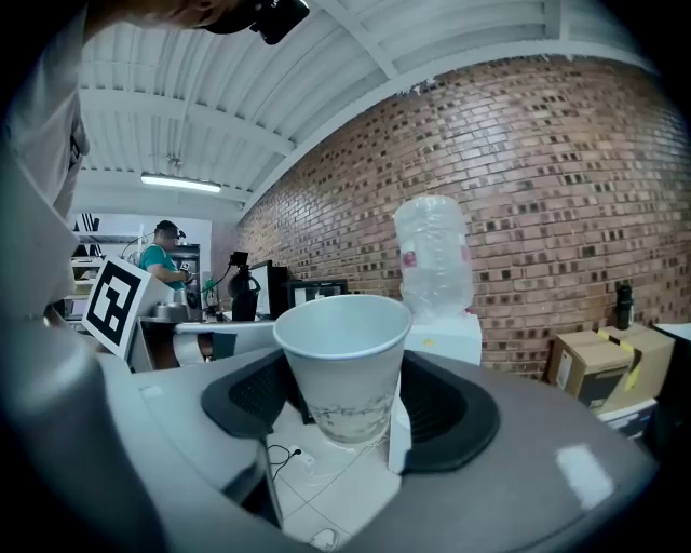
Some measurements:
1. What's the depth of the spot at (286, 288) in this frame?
92.8 centimetres
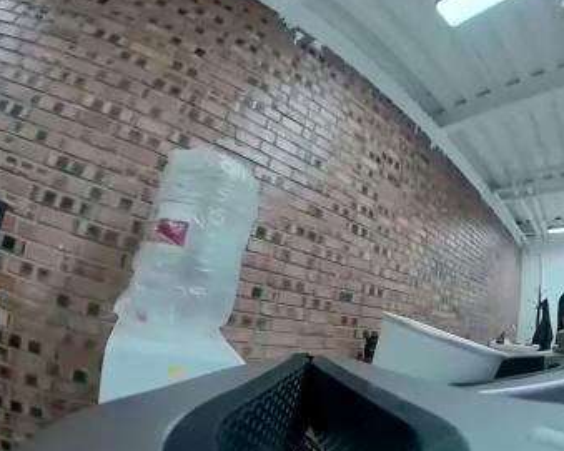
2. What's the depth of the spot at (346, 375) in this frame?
8.2 centimetres
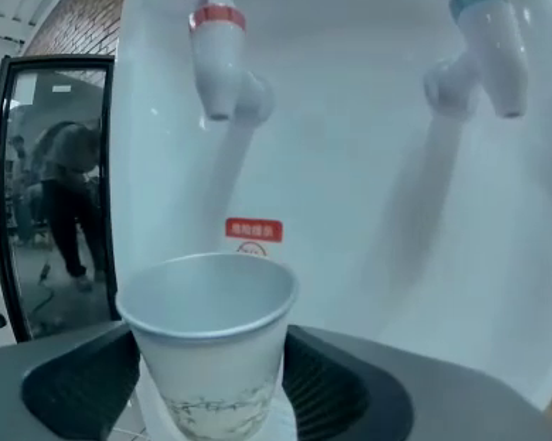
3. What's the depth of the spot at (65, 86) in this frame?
35.2 centimetres
